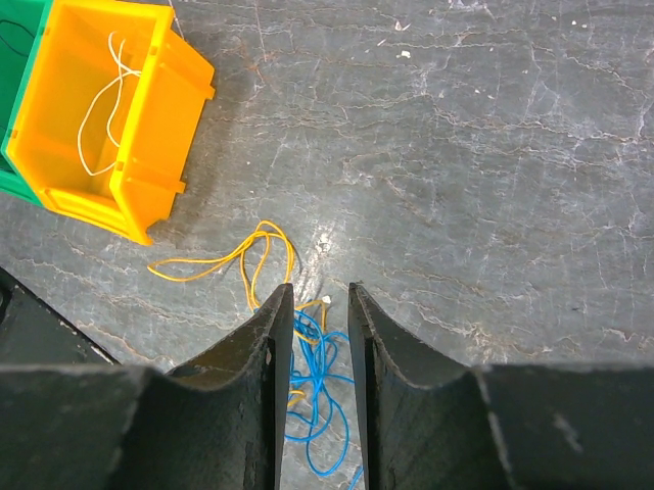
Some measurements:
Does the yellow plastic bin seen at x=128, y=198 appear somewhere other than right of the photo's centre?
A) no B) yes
B
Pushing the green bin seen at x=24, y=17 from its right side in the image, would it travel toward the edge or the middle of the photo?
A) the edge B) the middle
A
